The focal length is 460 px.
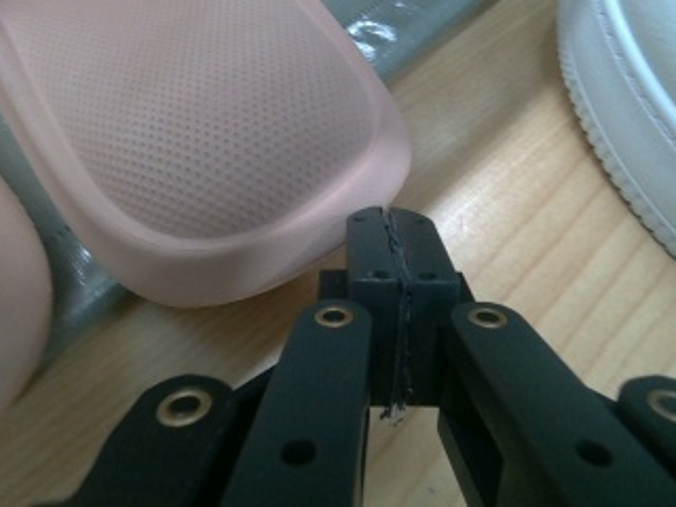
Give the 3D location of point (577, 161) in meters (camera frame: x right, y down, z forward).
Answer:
(0.080, -0.031, 0.149)

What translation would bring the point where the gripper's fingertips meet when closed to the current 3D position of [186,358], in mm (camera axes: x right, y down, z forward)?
(-50, 33, 19)

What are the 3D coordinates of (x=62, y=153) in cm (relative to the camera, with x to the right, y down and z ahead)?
(-6.6, -2.4, 11.2)

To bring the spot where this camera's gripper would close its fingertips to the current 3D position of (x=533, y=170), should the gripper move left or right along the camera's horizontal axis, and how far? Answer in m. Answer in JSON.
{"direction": "right", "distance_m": 0.056}

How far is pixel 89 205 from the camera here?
0.11m

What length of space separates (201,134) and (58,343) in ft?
0.23

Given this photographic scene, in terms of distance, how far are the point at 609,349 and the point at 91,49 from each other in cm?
16.1

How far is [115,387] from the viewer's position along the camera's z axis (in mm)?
124

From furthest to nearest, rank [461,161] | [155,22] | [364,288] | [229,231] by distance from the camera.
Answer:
[461,161]
[155,22]
[229,231]
[364,288]

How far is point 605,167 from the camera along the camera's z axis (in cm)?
14.8

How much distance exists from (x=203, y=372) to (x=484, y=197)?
0.10 meters

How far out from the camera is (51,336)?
12.5cm

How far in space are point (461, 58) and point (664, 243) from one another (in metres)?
0.09

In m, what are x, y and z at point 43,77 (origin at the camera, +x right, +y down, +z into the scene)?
(-0.075, -0.045, 0.119)

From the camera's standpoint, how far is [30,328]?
104mm

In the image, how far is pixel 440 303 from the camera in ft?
0.25

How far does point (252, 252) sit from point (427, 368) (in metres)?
0.05

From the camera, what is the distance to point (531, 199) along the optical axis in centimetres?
14.4

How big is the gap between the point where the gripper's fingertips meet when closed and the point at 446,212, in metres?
0.04

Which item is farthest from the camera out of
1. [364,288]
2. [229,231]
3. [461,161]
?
[461,161]

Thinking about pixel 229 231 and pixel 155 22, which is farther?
pixel 155 22

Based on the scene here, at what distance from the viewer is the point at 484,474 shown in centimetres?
6.6

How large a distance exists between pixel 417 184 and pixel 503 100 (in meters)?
0.05

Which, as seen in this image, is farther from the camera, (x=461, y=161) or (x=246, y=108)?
(x=461, y=161)

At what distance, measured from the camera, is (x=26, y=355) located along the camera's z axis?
10.3 centimetres

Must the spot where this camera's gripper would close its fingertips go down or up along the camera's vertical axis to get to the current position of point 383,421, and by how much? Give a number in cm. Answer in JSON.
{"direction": "down", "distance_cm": 4.8}
